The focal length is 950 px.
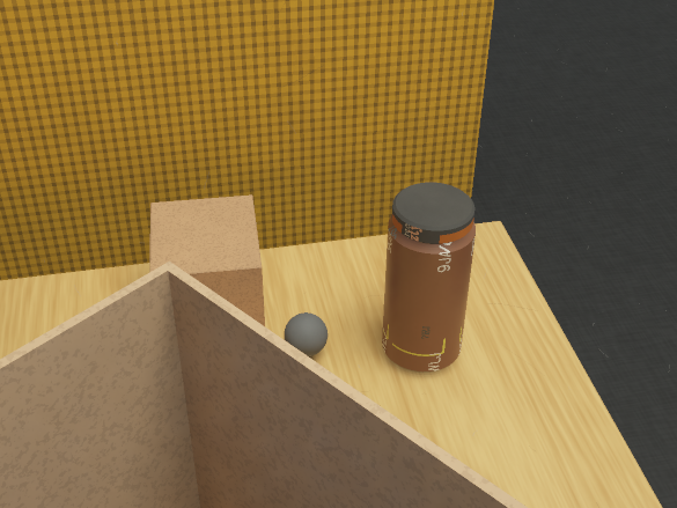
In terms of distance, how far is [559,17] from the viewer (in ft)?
8.847

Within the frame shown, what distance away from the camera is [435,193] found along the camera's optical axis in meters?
0.673

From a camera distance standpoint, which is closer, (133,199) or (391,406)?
(391,406)

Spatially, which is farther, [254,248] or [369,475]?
[254,248]

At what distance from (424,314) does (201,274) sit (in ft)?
0.542

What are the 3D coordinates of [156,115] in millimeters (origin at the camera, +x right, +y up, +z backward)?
(-166, 127, -867)

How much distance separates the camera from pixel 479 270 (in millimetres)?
829

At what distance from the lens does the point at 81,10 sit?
79.2 cm

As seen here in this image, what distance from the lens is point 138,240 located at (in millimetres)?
948

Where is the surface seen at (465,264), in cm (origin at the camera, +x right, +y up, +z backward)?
(9.0, -0.7, -67.2)

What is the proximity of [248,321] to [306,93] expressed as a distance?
469mm

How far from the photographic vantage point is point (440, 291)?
674 millimetres

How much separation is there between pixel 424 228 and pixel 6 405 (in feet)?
1.011

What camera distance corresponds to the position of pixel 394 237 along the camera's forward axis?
665 mm

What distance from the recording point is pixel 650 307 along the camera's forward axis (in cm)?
173.7

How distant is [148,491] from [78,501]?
0.176ft

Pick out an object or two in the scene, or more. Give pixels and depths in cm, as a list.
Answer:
- jar (427, 275): 66.4 cm
- ball (307, 333): 72.1 cm

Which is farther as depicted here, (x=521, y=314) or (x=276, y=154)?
(x=276, y=154)
